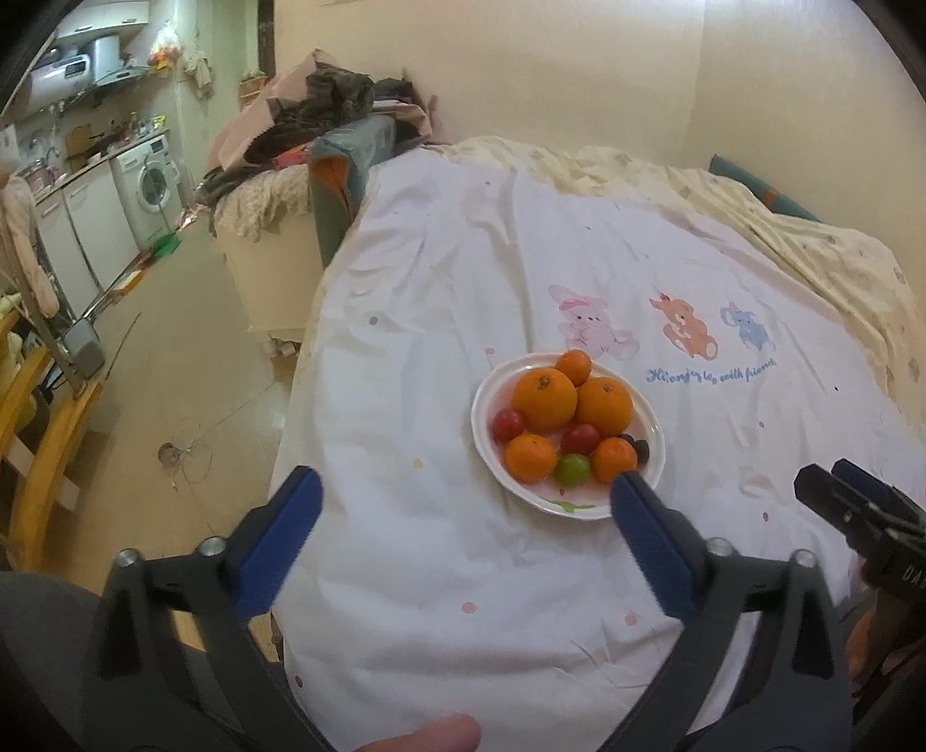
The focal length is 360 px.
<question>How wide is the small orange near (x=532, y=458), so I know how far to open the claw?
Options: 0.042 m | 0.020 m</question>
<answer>0.042 m</answer>
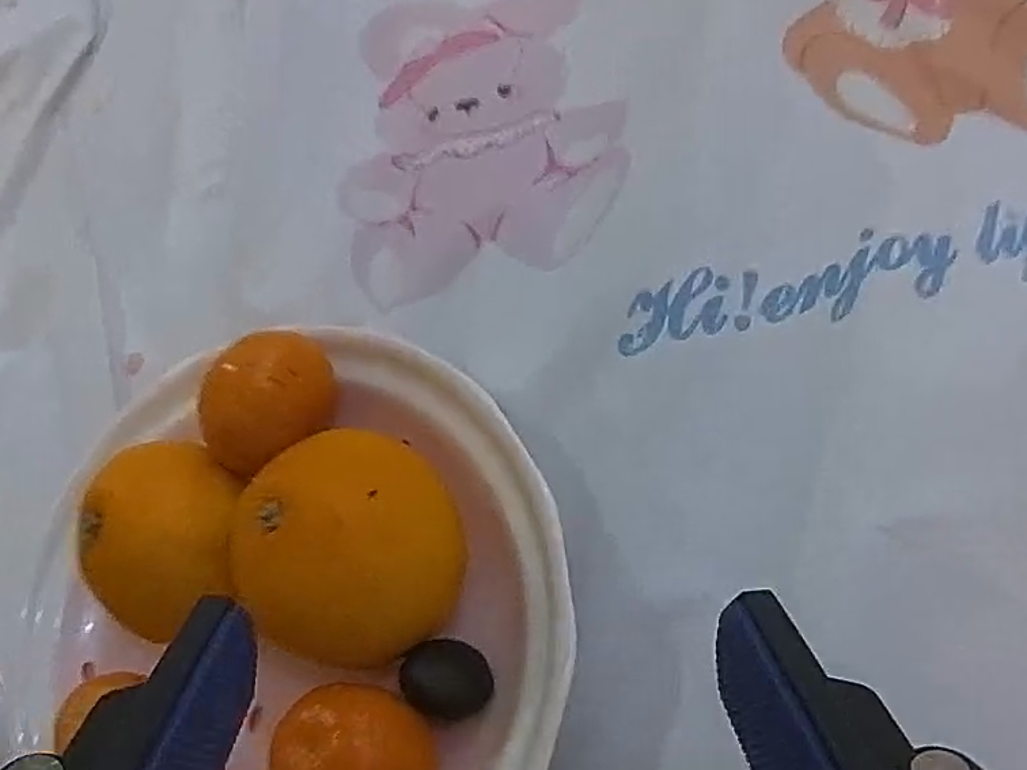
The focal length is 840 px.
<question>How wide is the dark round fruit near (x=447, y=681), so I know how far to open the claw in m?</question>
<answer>0.023 m.</answer>
